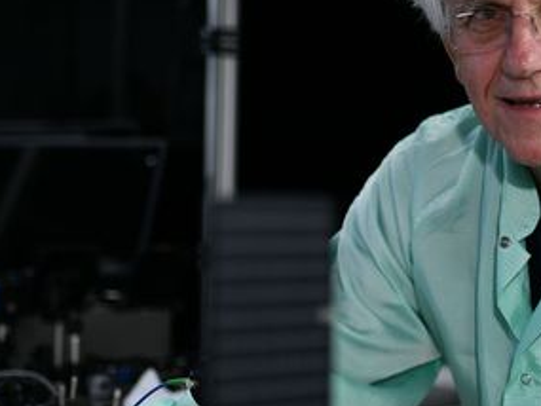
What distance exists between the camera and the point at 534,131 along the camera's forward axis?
1.60 metres

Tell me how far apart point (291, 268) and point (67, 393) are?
139cm

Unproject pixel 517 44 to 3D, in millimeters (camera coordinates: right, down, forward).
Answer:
(249, -160, 1574)

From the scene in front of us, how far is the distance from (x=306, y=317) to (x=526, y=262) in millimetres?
860

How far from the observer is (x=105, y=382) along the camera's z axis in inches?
93.6

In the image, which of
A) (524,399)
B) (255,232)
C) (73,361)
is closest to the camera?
(255,232)

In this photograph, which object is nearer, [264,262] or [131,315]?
[264,262]

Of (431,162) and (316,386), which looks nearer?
(316,386)

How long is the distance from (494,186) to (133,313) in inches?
48.5

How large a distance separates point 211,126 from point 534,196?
4.51ft

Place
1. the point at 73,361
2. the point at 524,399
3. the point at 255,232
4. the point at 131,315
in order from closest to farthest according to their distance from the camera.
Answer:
the point at 255,232 < the point at 524,399 < the point at 73,361 < the point at 131,315

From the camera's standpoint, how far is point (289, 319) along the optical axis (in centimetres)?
86

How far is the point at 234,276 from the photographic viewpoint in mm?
827

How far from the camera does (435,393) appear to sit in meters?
3.07

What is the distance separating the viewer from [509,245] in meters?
1.69

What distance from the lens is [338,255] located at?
1.87 m

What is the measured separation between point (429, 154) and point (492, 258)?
0.20 m

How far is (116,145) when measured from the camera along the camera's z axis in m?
2.99

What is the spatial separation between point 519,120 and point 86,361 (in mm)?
1243

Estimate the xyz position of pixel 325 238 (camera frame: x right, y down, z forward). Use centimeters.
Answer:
(3, 2, 87)

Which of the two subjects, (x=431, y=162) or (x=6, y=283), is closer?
(x=431, y=162)

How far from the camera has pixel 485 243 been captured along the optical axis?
5.64 feet

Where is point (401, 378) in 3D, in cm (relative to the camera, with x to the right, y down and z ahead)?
(15, 20, 182)
